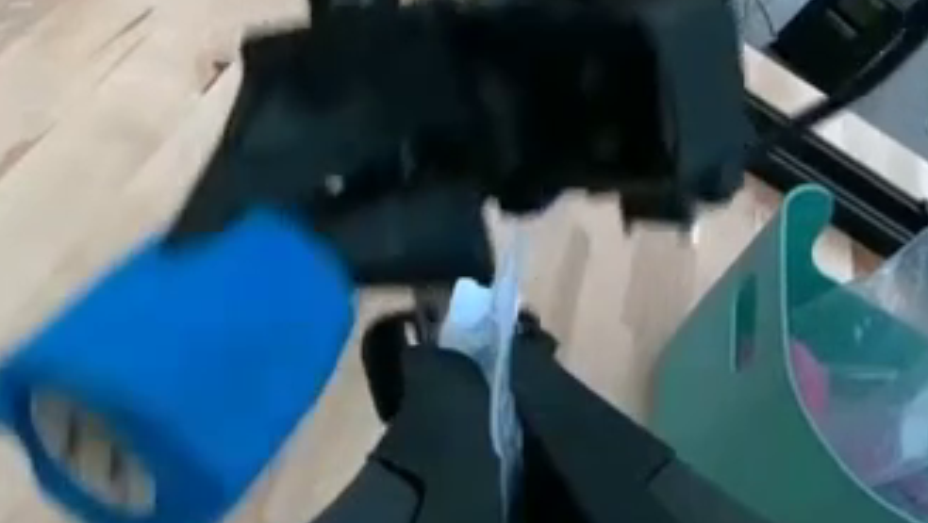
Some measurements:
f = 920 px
Input: The blue roll at pixel (157, 394): how wide? Use a full sentence.
Output: The estimated width of the blue roll at pixel (157, 394) is 4.8 centimetres.
Input: Longest side of the blue roll at pixel (157, 394) — how long? Use a full sentence.
Output: The true length of the blue roll at pixel (157, 394), not its pixel size, is 7.3 centimetres.
